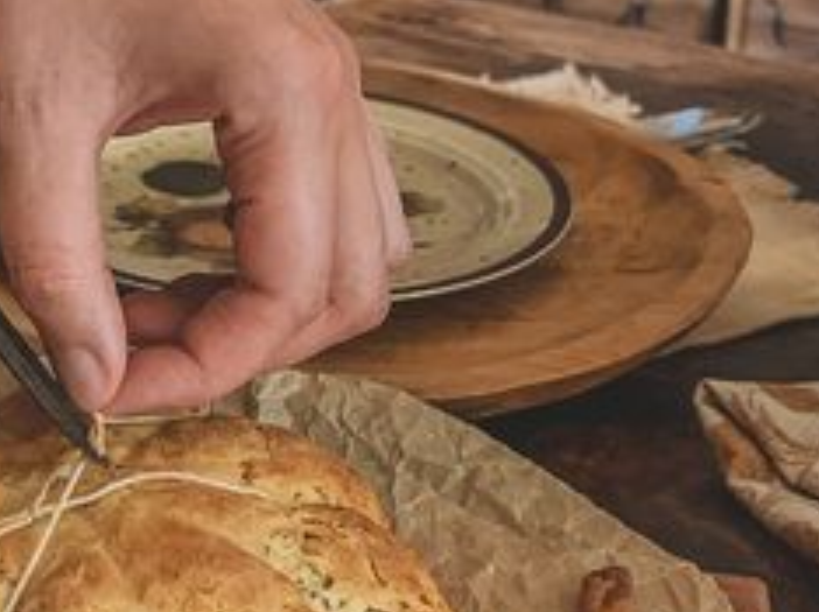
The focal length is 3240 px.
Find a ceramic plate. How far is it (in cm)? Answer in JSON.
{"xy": [435, 187], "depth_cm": 129.8}
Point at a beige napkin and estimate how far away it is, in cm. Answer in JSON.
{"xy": [782, 236], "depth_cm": 136.0}
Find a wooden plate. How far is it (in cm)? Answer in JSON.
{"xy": [439, 340], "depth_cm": 117.9}
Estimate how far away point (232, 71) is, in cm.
96.6
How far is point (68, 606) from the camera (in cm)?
89.7
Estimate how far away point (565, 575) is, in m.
1.01
